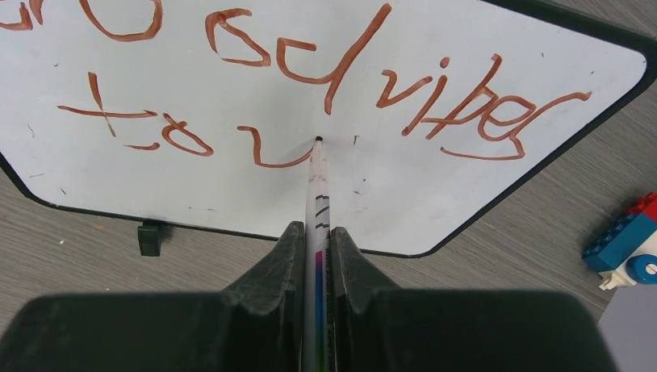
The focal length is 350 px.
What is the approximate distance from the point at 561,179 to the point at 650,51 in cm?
24.7

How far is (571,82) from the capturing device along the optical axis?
147mm

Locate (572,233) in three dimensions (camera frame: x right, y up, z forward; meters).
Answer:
(0.254, -0.050, 0.360)

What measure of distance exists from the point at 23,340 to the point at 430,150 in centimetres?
17.7

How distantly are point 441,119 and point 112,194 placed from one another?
208mm

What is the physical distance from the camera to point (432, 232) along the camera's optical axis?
25.8 cm

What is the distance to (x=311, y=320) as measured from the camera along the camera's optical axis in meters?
0.103

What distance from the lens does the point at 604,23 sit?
0.414 feet

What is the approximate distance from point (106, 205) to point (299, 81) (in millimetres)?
178

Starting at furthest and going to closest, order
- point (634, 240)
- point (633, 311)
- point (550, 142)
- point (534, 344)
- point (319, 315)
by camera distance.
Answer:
point (633, 311) > point (634, 240) > point (550, 142) > point (319, 315) > point (534, 344)

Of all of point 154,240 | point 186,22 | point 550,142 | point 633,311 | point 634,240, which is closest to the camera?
point 186,22

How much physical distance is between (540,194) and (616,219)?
4.04 inches

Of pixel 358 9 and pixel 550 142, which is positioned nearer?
pixel 358 9

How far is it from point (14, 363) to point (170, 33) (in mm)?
130

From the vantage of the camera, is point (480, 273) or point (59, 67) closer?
point (59, 67)

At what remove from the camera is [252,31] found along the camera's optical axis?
0.429 ft

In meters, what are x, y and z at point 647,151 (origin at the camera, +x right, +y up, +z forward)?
(0.337, 0.037, 0.368)

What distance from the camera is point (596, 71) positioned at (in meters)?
0.143

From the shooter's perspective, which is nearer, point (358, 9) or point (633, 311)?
point (358, 9)

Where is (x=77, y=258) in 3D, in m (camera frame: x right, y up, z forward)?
(-0.196, -0.057, 0.267)

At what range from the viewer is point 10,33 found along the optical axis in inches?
5.23

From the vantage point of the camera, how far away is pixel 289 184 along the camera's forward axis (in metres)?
0.213

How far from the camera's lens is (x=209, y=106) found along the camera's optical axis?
16.1cm
